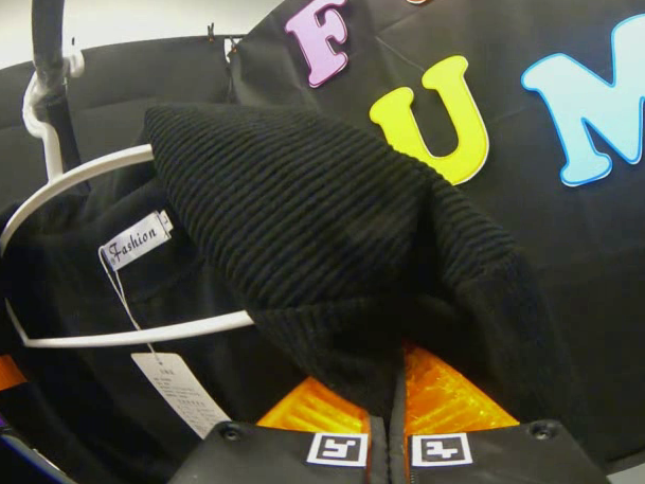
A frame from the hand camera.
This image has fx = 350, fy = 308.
the point at column 627, row 12 to the point at column 470, row 404 depth separation = 21.4 centimeters.
